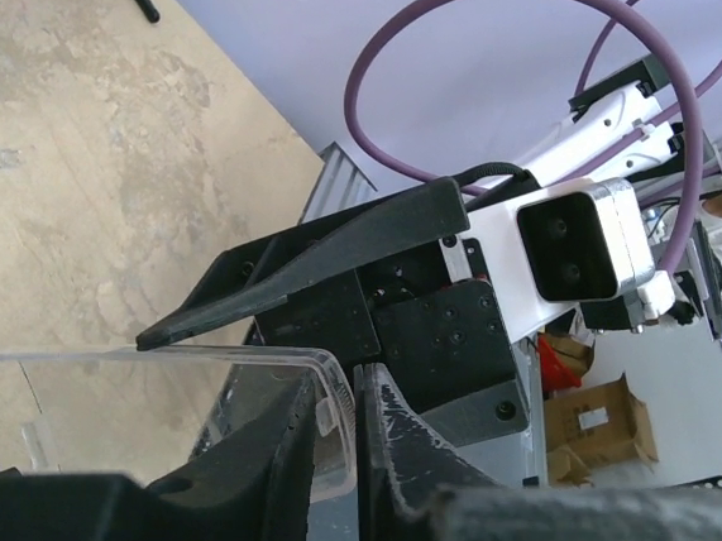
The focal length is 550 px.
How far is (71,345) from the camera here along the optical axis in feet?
1.299

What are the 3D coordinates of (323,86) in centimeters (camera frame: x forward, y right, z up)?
(73.3, -5.0, 24.6)

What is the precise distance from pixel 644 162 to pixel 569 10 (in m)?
0.312

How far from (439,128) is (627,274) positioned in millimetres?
581

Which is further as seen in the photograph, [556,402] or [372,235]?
[556,402]

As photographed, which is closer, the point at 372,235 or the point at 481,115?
the point at 372,235

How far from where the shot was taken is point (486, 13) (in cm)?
63.8

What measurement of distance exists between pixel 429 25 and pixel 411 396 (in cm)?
56.3

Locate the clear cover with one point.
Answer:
(157, 391)

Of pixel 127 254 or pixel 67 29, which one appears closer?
pixel 127 254

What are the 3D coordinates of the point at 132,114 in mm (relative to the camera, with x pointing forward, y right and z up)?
(533, -222, 151)

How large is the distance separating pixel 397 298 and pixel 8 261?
0.311 m

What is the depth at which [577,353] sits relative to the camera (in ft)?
9.495

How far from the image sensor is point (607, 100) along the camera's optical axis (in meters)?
0.410

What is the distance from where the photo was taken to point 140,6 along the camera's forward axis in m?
0.607

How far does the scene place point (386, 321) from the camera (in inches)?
8.62

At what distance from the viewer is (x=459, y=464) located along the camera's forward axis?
8.7 centimetres

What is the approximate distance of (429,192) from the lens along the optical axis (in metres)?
0.201
